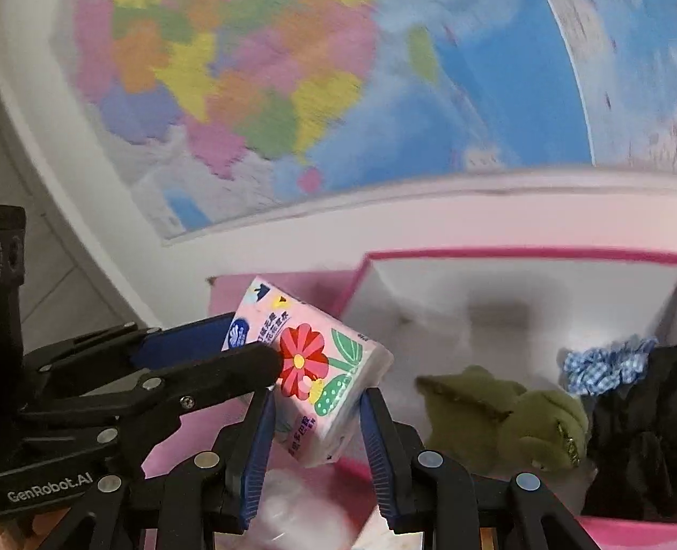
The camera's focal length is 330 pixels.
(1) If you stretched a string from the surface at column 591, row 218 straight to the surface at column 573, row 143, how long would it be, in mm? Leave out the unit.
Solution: 61
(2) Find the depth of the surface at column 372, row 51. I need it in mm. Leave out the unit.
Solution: 214
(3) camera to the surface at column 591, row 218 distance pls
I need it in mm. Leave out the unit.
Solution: 200
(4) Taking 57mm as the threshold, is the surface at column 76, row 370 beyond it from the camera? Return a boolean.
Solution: True
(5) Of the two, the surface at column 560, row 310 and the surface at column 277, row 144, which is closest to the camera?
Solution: surface at column 560, row 310
